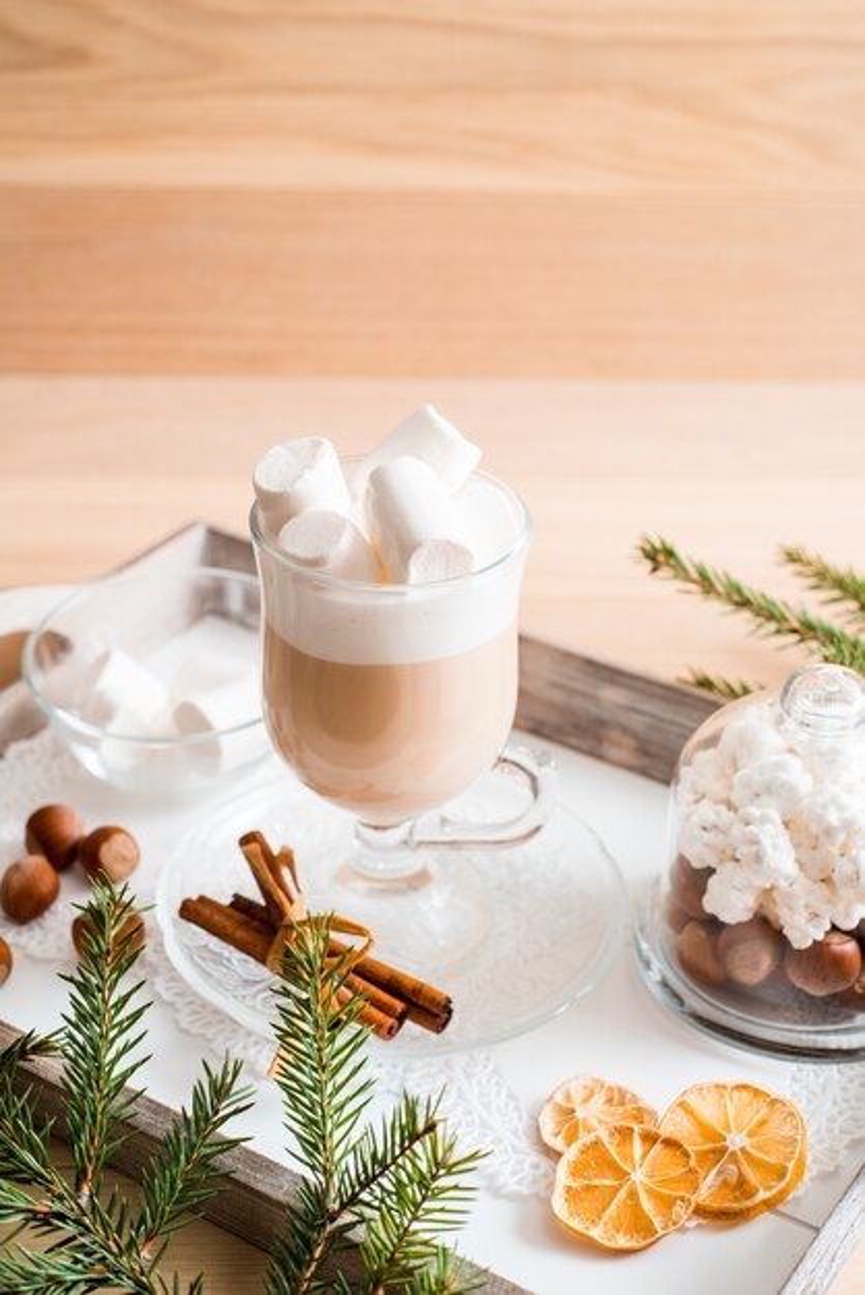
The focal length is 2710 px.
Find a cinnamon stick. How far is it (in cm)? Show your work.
Location: (259, 950)
Endpoints: (183, 900), (402, 1022)
Apparent size = √((402 − 183)² + (1022 − 900)²) = 251 px
Real size ≈ 7.3 cm
Depth = focal length × real size / apparent size = 2710 × 7.3 / 251 = 78.8 cm
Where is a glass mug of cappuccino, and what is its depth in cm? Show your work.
Location: (400, 700)
Endpoints: (346, 464), (433, 878)
Apparent size = √((433 − 346)² + (878 − 464)²) = 423 px
Real size ≈ 11.8 cm
Depth = focal length × real size / apparent size = 2710 × 11.8 / 423 = 75.6 cm
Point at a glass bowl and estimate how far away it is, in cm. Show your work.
Location: (147, 667)
Endpoints: (27, 642), (259, 706)
Apparent size = √((259 − 27)² + (706 − 642)²) = 241 px
Real size ≈ 8.1 cm
Depth = focal length × real size / apparent size = 2710 × 8.1 / 241 = 91.1 cm
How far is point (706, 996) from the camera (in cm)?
76.6
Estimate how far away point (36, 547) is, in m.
1.046
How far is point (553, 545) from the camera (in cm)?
105.3
